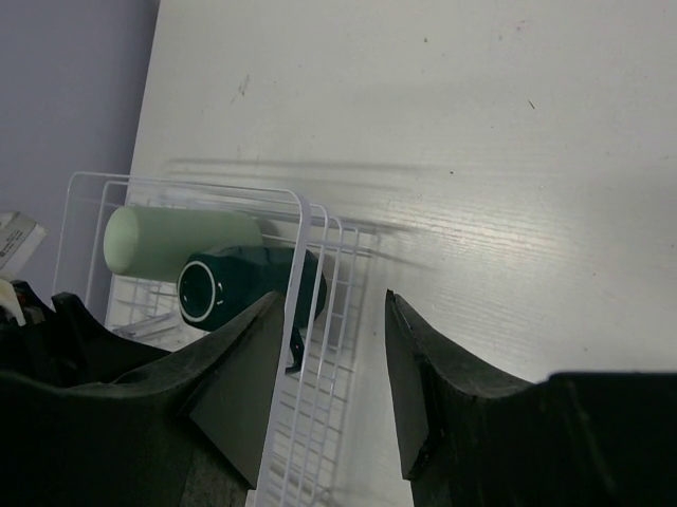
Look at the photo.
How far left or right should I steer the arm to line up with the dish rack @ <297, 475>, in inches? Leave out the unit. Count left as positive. +1.8
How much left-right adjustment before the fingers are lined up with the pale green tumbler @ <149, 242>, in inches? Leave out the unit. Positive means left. +6.3
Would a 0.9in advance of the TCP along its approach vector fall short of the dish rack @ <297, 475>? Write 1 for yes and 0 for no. 0
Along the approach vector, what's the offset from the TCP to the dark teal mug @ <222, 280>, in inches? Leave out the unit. 3.9
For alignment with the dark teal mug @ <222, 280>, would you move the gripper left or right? left
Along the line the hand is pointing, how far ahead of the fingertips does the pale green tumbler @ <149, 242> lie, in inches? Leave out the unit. 5.7
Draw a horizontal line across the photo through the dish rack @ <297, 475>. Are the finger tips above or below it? above
